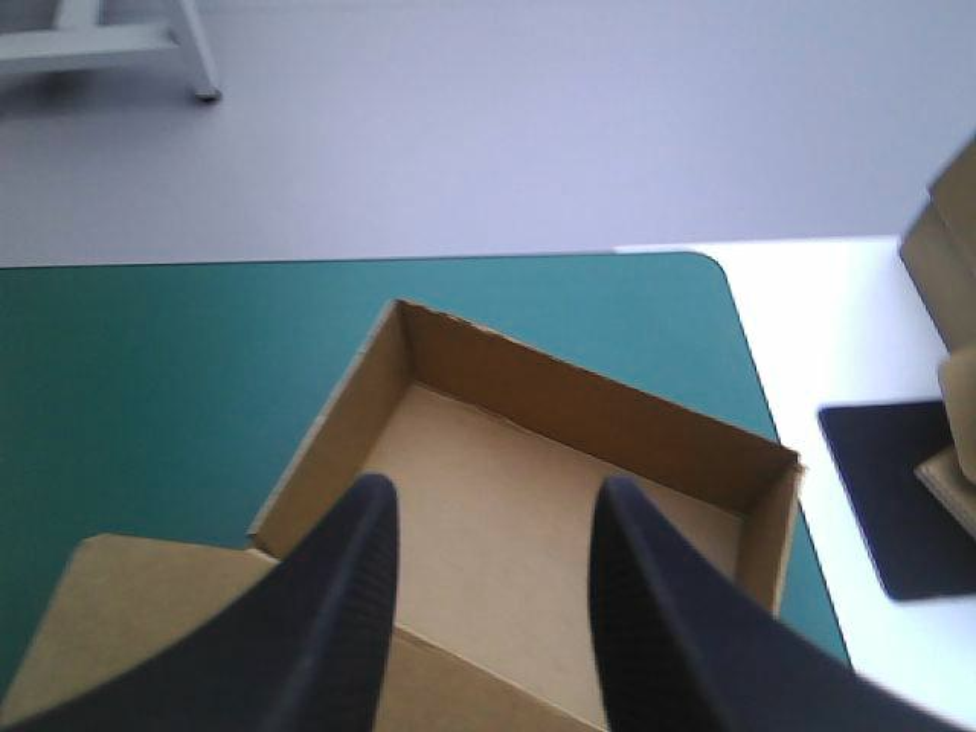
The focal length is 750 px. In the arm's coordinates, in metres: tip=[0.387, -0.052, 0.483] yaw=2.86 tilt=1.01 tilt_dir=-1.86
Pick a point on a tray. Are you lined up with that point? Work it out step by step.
Tray: pixel (587, 394)
Where the gripper would land if it went straight down: below the picture
Gap right in the picture ≈ 0.073 m
Gap up in the picture ≈ 0.230 m
Picture right, in the arm's axes = (cos(yaw), sin(yaw)) = (cos(2.86), sin(2.86)) = (-0.961, 0.278)
Picture up, in the arm's axes = (-sin(yaw), cos(yaw)) = (-0.278, -0.961)
Move = gap right × picture right + gap up × picture up = 0.073 × (-0.961, 0.278) + 0.230 × (-0.278, -0.961) = (-0.134, -0.201) m
New position = tip + move = (0.387, -0.052) + (-0.134, -0.201) = (0.253, -0.253) m
Distance to move = √((-0.134)² + (-0.201)²) = 0.242 m
Lined up (within 0.02 m)? 0.242 ≥ 0.02, so no
